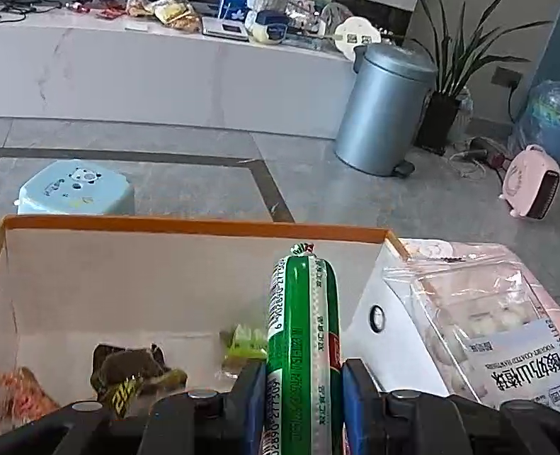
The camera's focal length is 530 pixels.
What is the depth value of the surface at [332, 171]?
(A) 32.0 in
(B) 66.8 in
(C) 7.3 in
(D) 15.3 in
(B) 66.8 in

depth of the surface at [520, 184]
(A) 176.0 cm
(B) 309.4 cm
(A) 176.0 cm

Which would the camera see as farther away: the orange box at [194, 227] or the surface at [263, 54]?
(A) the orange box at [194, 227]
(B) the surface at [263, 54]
(B) the surface at [263, 54]

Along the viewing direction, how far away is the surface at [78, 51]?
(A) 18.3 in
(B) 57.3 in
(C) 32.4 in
(B) 57.3 in

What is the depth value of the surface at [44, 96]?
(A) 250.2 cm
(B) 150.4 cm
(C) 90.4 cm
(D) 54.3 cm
(B) 150.4 cm

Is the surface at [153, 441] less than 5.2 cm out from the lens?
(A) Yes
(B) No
(B) No

